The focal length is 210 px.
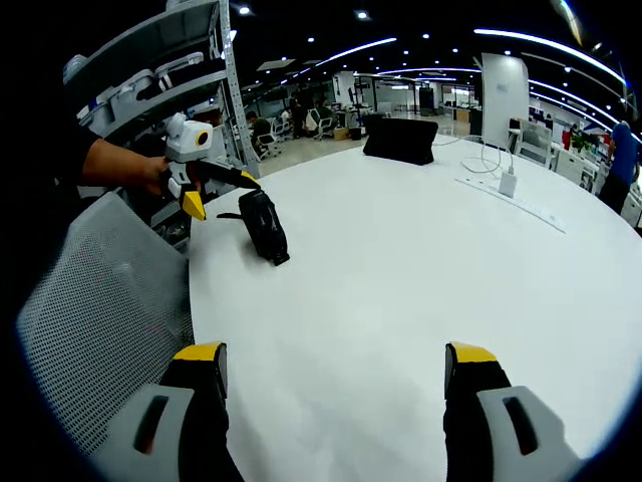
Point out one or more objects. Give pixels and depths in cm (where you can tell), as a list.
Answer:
- mesh chair [111,321]
- tape measure [263,226]: 27.6 cm

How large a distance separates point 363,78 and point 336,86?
845mm

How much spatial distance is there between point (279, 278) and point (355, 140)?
15.166ft

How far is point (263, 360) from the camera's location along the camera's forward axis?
177 millimetres

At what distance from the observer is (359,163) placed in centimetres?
58.9

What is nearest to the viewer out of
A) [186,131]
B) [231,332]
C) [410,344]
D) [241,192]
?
[410,344]

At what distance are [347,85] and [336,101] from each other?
2.296 ft

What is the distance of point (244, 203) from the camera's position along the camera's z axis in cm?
27.5

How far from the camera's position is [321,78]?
4.876 m

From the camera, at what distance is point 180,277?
294mm

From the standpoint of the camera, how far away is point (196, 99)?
36.79 inches

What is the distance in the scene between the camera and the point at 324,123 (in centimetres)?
442.1

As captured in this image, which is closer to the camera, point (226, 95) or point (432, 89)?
point (226, 95)

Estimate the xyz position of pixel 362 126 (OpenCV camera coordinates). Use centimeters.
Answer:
(78.7, -284.4, 442.4)

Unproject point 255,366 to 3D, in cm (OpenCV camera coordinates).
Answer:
(-7.1, 11.4, 17.3)

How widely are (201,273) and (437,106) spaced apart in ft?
22.399

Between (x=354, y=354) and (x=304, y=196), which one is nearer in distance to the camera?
(x=354, y=354)

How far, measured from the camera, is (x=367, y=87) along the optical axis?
468.2cm
